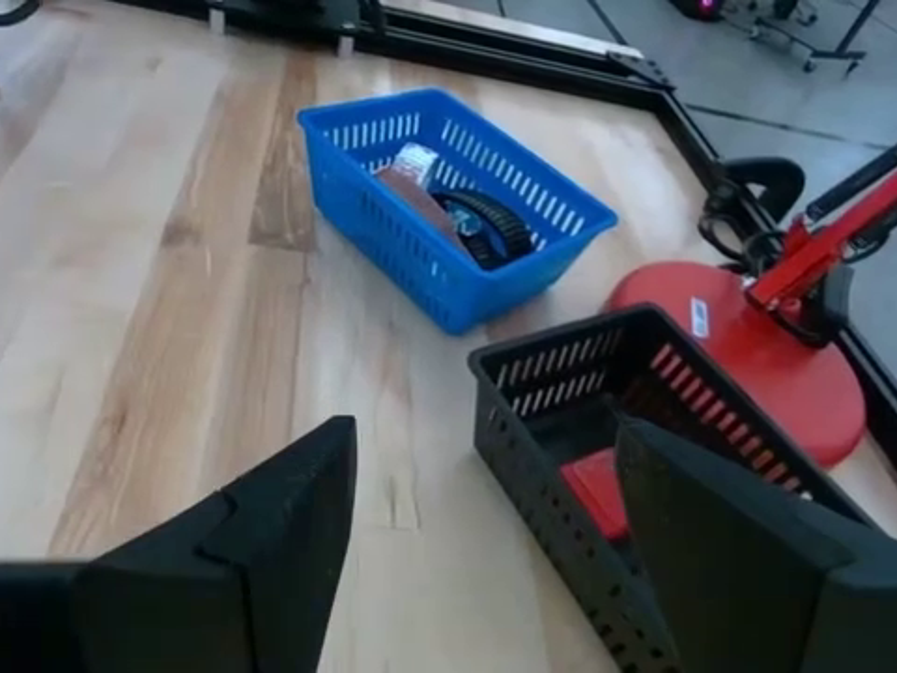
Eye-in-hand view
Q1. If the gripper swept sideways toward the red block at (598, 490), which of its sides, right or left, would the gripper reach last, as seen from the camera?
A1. right

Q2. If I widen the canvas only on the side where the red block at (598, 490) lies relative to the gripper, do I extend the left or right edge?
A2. right

